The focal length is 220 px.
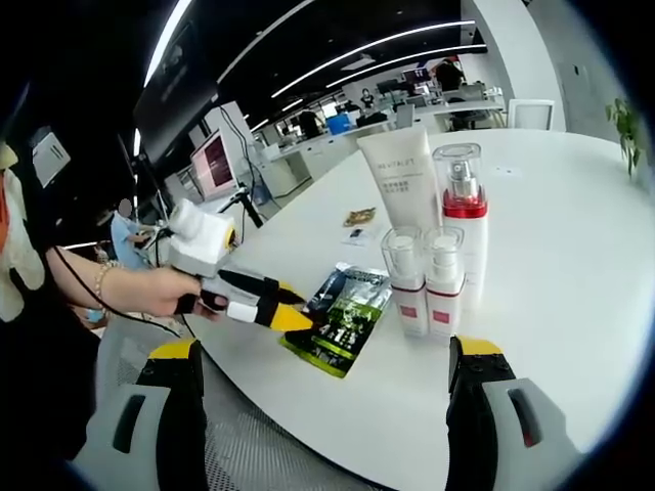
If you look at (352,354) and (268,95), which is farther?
(268,95)

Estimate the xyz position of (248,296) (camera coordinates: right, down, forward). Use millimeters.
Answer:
(-86, 57, 229)

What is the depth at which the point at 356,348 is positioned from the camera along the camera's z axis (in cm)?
21.8

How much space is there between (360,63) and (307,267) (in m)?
6.22

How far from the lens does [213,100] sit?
45.5 centimetres

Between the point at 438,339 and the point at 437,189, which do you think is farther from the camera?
the point at 438,339

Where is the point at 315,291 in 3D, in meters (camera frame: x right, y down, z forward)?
(-0.014, 0.070, 0.329)

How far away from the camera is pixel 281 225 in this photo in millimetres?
628

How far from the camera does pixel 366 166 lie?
78.3 centimetres

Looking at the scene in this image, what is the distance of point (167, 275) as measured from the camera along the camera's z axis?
7.71 inches

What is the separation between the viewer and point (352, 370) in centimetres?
19.8

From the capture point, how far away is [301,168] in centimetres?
384.6

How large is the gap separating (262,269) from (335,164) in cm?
263.6

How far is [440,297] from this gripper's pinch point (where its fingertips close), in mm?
77

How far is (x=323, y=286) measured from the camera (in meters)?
0.33

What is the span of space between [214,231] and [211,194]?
2.445 ft

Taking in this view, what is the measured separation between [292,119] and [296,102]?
0.53 m

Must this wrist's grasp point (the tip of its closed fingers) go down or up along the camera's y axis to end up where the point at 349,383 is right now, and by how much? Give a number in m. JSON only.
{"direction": "down", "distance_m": 0.085}

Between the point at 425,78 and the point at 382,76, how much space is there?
137.8 cm

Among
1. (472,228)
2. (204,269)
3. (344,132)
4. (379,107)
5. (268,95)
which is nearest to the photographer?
(472,228)

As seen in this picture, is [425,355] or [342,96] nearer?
[425,355]

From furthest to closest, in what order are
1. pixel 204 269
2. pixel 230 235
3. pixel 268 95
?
pixel 268 95 → pixel 230 235 → pixel 204 269

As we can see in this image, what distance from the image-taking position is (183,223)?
0.18 metres

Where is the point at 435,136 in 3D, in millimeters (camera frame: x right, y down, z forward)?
(519, -512, 823)

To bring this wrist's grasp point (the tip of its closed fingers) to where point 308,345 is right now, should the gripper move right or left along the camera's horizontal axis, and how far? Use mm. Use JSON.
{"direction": "left", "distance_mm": 31}

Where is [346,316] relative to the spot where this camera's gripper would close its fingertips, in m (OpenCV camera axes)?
(0.016, 0.034, 0.133)

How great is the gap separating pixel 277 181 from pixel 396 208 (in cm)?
376.1
